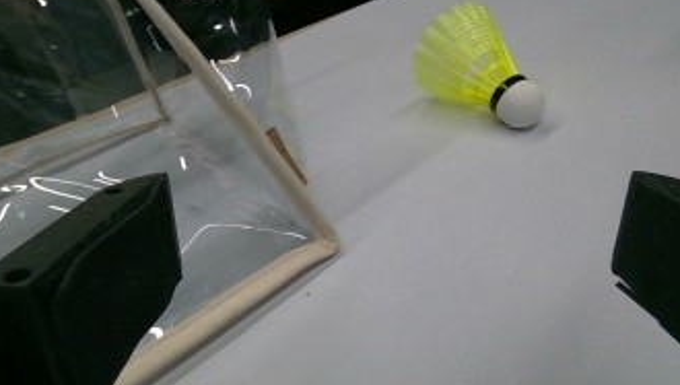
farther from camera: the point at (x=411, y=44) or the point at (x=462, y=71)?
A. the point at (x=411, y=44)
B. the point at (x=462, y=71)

A

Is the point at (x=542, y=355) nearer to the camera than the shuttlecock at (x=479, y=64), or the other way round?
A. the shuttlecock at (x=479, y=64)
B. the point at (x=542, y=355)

B

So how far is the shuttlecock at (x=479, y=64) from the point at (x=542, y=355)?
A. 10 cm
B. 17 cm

B

